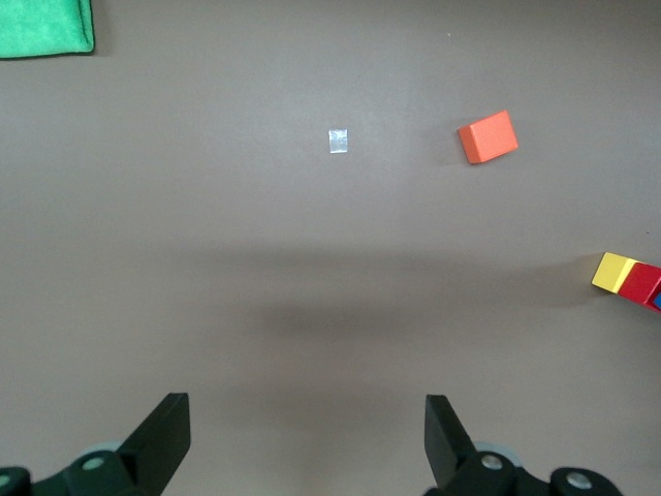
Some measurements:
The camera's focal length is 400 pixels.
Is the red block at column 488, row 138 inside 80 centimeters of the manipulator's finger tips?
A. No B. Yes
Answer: B.
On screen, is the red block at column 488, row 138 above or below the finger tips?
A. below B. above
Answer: B.
